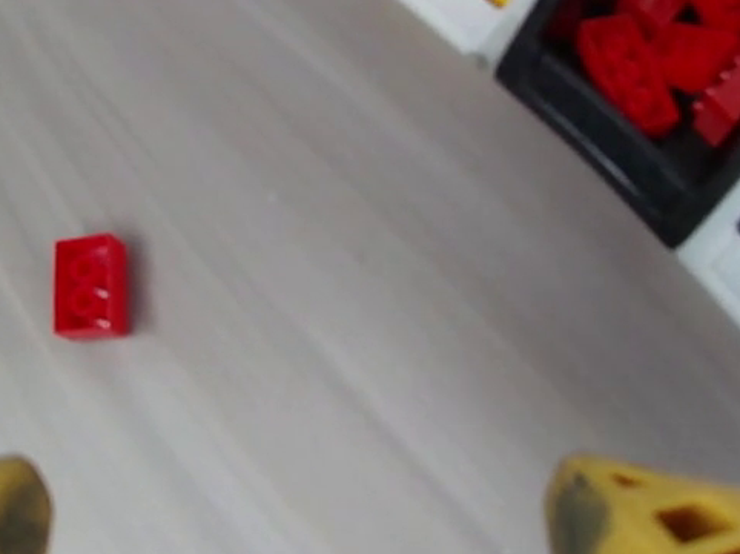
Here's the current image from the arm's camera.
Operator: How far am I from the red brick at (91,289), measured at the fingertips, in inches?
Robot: 9.0 in
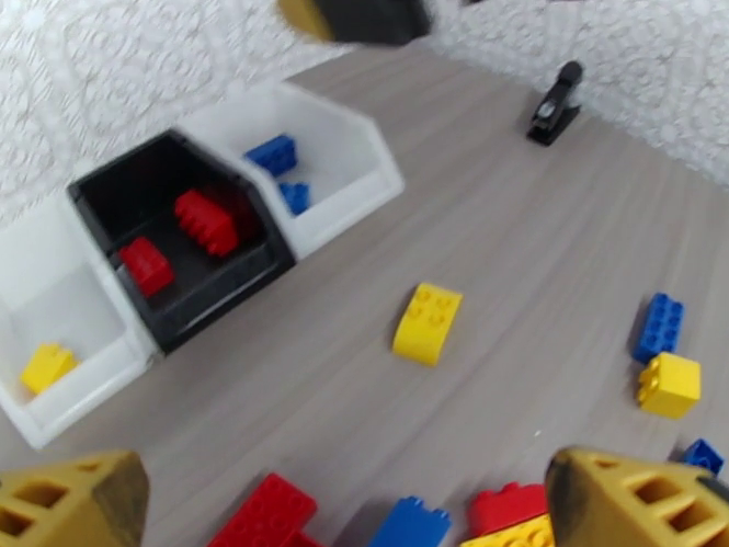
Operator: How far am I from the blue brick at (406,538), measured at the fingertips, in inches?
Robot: 5.7 in
